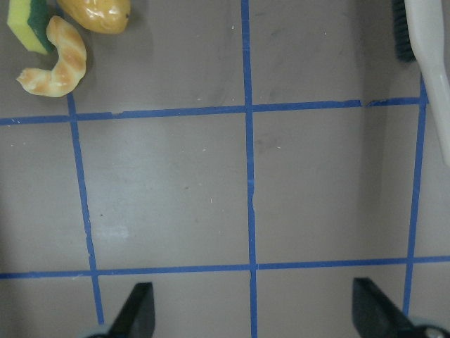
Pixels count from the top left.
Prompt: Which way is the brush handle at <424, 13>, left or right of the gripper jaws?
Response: Right.

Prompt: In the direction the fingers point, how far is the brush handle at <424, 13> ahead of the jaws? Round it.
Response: 9 inches.

